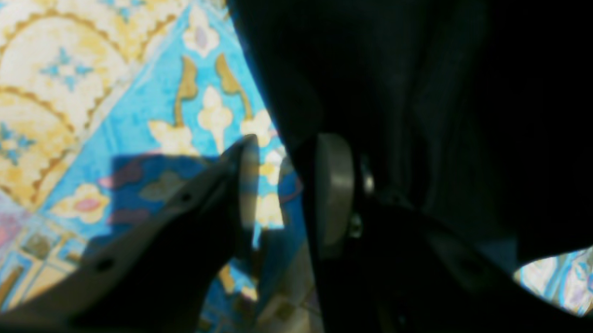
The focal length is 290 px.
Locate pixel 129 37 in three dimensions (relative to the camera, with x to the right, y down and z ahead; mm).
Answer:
(-56, -43, 99)

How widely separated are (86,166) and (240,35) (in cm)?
7.2

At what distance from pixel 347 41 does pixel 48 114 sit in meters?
0.107

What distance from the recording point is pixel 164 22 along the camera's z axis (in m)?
0.102

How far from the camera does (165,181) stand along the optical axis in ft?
0.355

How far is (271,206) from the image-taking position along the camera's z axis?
123 millimetres

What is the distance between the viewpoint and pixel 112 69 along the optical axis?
98mm

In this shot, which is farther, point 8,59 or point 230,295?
point 230,295

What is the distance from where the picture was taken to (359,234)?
0.299 ft

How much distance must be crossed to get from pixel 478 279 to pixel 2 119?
134 millimetres

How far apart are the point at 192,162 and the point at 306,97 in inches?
2.00

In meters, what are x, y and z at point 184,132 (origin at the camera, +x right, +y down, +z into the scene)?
(-0.041, -0.012, 0.109)

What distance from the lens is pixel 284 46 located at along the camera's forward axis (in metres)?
0.112

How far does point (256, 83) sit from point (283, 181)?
0.041 meters

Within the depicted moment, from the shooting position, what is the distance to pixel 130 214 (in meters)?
0.105

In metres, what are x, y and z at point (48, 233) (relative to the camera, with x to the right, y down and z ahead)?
(-0.082, 0.022, 0.096)

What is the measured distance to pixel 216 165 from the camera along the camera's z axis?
9.3 centimetres

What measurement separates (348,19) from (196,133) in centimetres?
7.4

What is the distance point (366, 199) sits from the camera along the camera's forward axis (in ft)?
0.284
